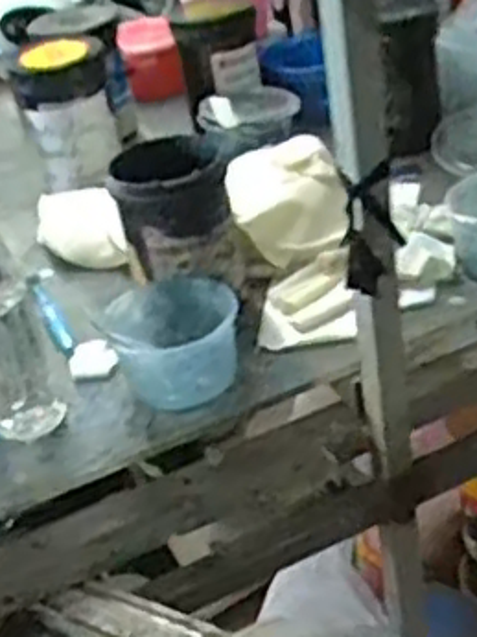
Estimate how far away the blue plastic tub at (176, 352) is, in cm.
92.6
